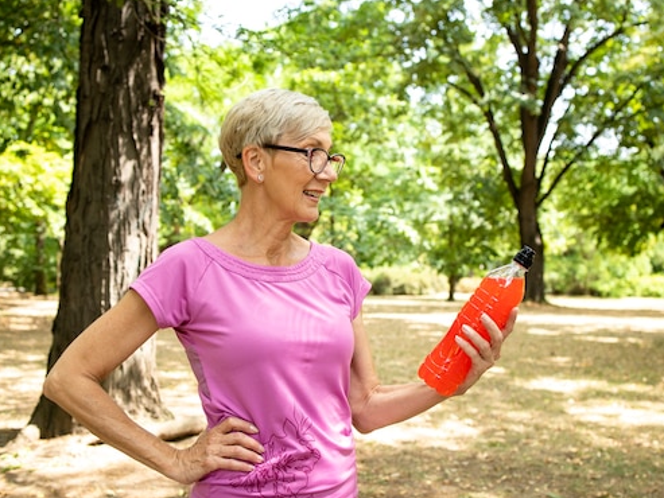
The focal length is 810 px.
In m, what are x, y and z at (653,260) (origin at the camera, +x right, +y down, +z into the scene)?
(20.79, 0.74, 52.61)

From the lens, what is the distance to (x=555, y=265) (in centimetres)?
4699

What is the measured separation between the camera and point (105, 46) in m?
6.37

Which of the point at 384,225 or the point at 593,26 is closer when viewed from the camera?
the point at 593,26

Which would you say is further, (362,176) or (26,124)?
(362,176)

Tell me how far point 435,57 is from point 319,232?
50.8ft

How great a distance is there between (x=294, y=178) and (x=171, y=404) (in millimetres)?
7044

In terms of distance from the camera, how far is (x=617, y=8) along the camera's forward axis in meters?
21.1

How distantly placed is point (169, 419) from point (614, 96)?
22230 mm

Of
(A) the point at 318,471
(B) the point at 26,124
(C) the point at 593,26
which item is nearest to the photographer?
(A) the point at 318,471

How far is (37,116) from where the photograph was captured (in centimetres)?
1844

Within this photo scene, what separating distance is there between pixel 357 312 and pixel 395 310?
24349 mm

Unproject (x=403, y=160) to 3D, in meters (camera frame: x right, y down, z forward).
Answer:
(2.81, -3.47, 31.93)

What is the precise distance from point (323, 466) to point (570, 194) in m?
33.6

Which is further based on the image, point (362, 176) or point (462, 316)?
point (362, 176)

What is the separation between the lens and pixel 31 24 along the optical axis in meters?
10.0

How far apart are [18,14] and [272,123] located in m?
9.05

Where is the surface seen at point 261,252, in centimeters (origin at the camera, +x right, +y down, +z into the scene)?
(-18, 1, 210)

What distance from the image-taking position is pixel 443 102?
27.2m

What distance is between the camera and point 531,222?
2662 cm

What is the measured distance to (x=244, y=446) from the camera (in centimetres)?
190

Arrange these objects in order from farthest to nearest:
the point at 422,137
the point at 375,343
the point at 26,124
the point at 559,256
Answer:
the point at 559,256 → the point at 422,137 → the point at 26,124 → the point at 375,343

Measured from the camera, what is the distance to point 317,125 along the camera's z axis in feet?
6.81
